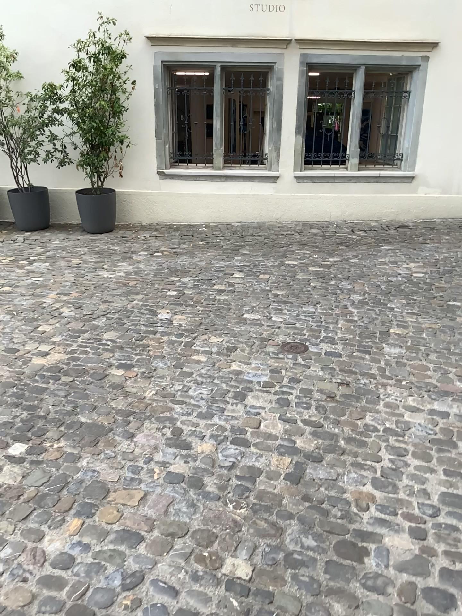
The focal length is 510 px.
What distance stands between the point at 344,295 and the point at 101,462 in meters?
2.68

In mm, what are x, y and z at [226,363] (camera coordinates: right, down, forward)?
(-24, 397, 3270)

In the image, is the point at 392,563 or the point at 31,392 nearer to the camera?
the point at 392,563

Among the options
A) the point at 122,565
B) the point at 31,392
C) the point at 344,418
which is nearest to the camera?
the point at 122,565

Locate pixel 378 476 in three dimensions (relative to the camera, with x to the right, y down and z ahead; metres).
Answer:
(0.65, 0.77, 2.25)

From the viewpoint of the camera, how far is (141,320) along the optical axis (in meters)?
3.96

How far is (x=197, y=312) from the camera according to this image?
4.08 metres

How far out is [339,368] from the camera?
10.5ft

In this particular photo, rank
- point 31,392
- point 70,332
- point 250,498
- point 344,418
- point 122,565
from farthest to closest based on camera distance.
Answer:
point 70,332 → point 31,392 → point 344,418 → point 250,498 → point 122,565

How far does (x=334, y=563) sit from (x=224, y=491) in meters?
0.54

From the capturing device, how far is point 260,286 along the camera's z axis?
4656mm

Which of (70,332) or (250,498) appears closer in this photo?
(250,498)

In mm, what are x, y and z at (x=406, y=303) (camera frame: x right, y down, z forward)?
(1443, 16, 4184)

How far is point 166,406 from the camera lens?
280 centimetres

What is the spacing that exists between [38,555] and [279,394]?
58.4 inches

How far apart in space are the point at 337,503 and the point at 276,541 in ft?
1.09

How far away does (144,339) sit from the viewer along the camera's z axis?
363cm

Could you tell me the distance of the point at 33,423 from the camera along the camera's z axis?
8.77ft

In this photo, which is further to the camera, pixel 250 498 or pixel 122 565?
pixel 250 498

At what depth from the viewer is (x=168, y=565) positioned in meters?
1.80

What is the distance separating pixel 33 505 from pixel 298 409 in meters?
1.37

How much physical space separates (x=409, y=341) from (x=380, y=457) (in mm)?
1348

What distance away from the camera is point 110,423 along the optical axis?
2660mm
